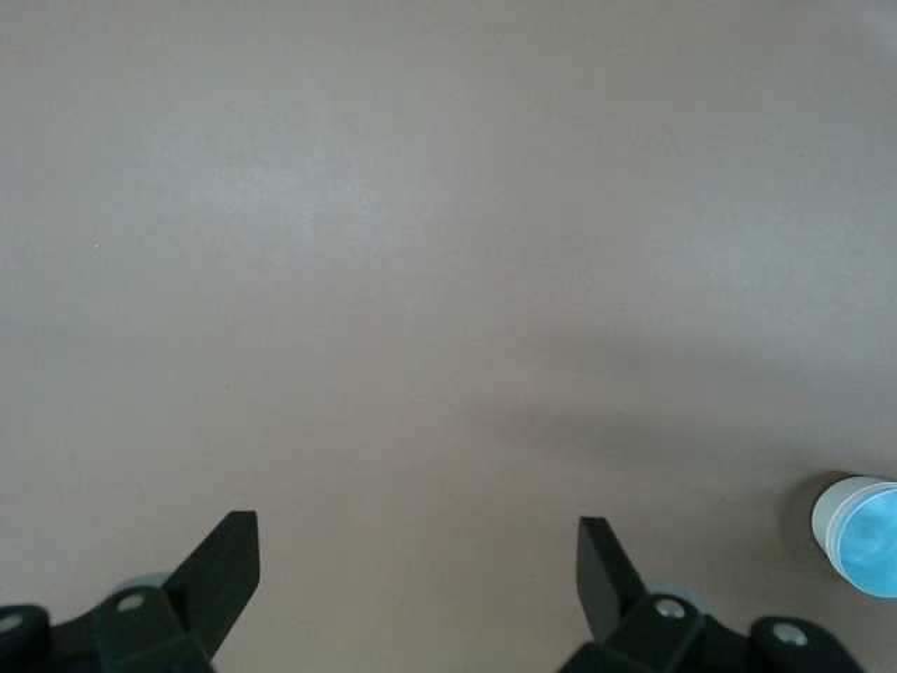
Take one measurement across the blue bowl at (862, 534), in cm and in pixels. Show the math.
Physical size ≈ 10.9 cm
Opposite edges: (853, 477), (853, 585)
Apparent size = 585 - 477 = 108 px
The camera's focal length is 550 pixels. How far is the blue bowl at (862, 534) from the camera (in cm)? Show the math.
Depth = focal length * physical size / apparent size = 550 * 10.9 / 108 = 55.5 cm
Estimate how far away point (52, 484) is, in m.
0.625
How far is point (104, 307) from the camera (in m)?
0.592
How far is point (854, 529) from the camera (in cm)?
54.3
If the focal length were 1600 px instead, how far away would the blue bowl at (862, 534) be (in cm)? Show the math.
Depth = focal length * physical size / apparent size = 1600 * 10.9 / 108 = 161.5 cm
